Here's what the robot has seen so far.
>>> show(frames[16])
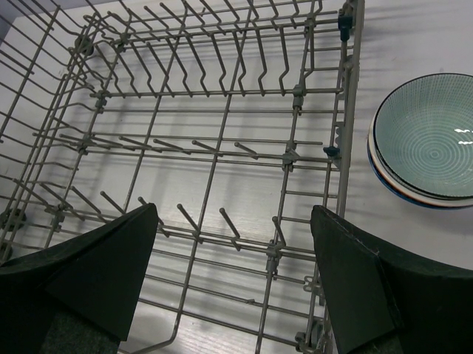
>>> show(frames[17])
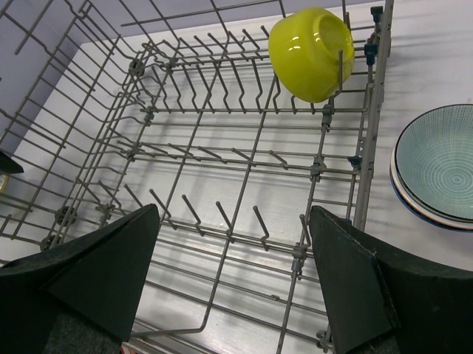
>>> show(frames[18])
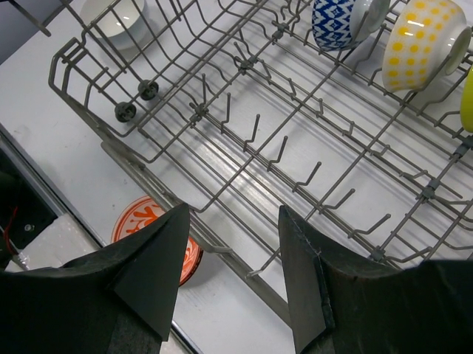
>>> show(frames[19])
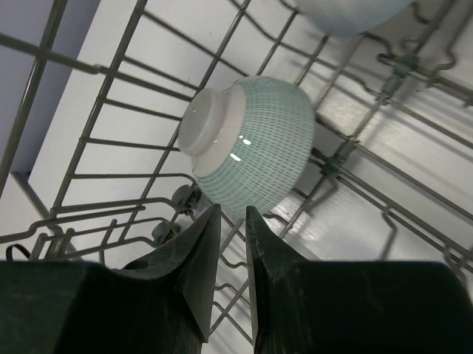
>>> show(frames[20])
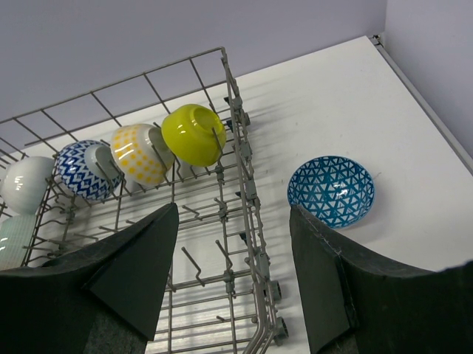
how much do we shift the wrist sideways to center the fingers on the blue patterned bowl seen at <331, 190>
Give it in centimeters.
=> The left-right offset of the blue patterned bowl seen at <331, 190> with respect to the end effector is 14.3 cm to the right.
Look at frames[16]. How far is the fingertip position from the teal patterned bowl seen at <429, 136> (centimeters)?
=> The teal patterned bowl seen at <429, 136> lies roughly 22.8 cm from the fingertips.
